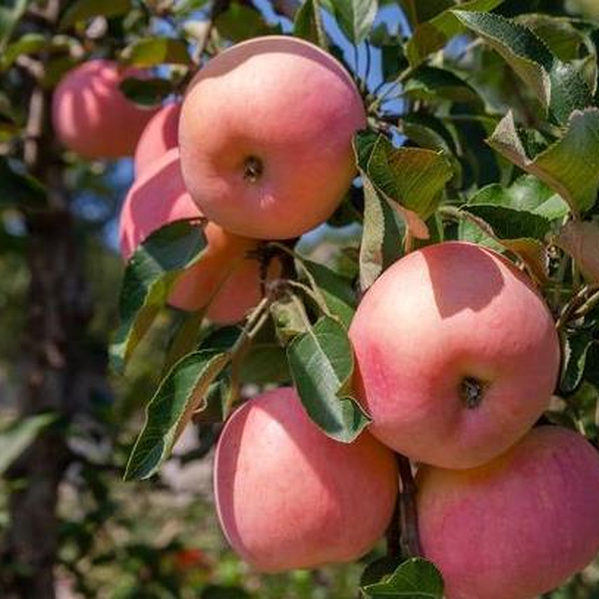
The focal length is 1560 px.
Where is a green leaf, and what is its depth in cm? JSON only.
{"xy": [153, 282], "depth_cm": 61.5}
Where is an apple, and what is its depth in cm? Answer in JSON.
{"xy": [452, 354], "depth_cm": 52.8}
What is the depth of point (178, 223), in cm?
62.7
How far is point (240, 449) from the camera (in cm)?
57.3
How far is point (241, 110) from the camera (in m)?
0.58
